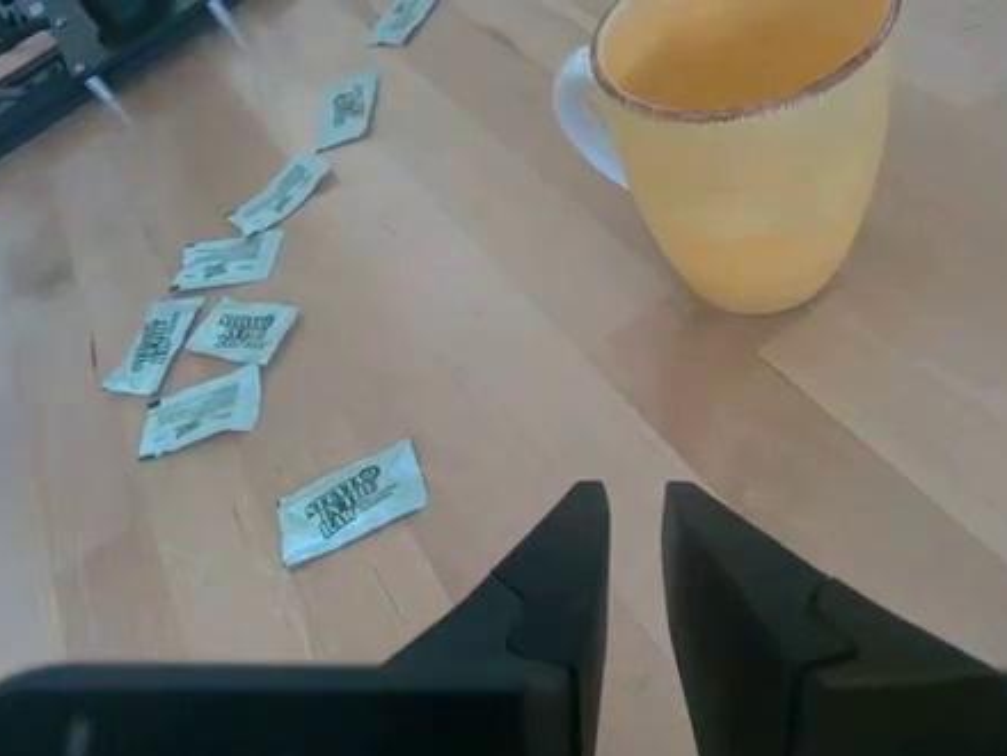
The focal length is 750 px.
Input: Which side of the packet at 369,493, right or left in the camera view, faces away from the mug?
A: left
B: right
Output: A
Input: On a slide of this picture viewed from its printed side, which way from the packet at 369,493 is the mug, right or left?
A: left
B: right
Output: B
